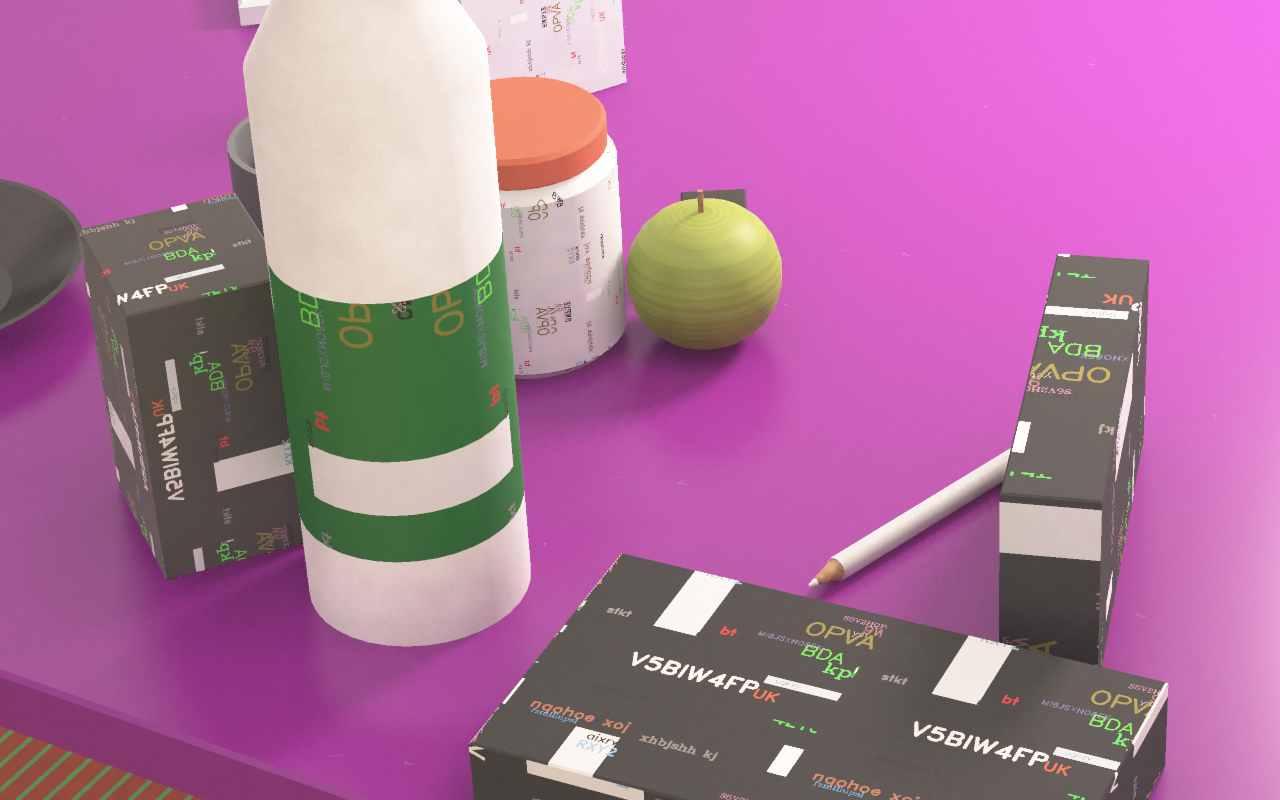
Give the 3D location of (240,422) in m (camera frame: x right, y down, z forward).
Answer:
(-0.156, 0.009, 1.366)

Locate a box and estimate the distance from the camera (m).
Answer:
(193, 382), 1.349 m

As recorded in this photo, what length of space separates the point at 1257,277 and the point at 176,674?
519 millimetres

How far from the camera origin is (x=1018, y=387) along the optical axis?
4.845ft

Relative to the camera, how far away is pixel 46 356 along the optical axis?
5.045ft

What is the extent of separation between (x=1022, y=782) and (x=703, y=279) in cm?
34.8

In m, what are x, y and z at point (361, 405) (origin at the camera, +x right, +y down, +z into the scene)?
(-0.103, 0.002, 1.286)

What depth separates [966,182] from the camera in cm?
162.5

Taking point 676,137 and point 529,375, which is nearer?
point 529,375

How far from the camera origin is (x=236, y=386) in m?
1.36

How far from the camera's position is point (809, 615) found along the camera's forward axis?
4.210 feet

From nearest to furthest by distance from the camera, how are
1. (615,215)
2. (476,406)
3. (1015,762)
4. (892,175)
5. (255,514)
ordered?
(1015,762), (476,406), (255,514), (615,215), (892,175)

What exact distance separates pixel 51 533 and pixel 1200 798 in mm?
482

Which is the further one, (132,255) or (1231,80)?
(1231,80)

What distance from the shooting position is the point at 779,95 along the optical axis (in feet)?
5.60

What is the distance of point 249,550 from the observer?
4.587ft

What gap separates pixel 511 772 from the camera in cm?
122.9
